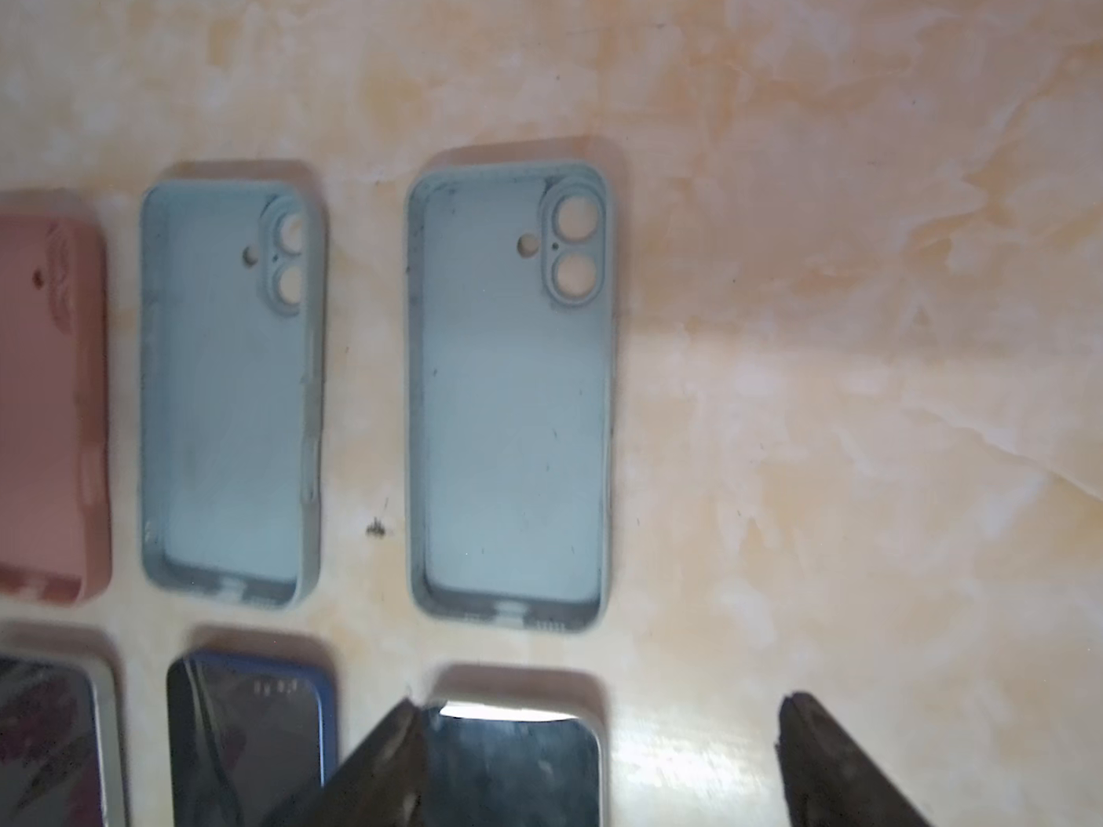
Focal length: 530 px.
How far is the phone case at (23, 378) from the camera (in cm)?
20.7
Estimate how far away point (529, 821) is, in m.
0.193
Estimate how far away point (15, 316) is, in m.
0.215
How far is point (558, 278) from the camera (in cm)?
18.3
